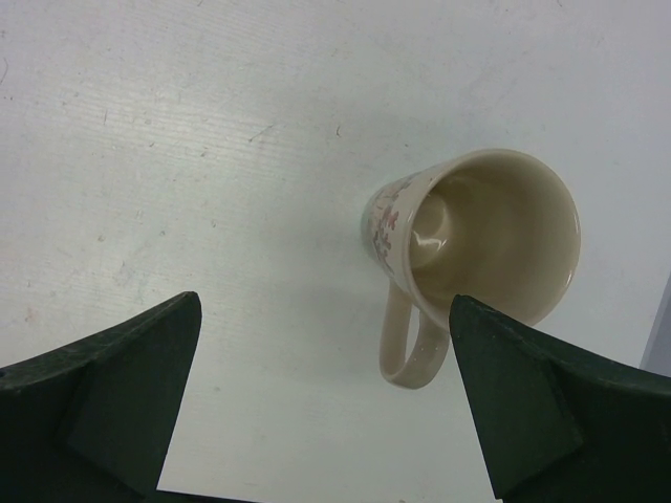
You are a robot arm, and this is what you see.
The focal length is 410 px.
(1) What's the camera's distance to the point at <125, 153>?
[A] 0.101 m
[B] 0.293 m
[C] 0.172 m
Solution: [B]
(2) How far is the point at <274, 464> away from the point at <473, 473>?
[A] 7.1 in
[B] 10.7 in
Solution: [A]
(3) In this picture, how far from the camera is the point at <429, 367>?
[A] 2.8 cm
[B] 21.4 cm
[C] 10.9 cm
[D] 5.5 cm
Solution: [B]
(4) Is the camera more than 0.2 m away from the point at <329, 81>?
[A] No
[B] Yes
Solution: [B]
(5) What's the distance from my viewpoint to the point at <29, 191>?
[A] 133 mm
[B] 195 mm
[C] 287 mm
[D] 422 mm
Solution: [C]
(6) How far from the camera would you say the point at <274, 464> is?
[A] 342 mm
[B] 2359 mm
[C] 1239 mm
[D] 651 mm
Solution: [A]
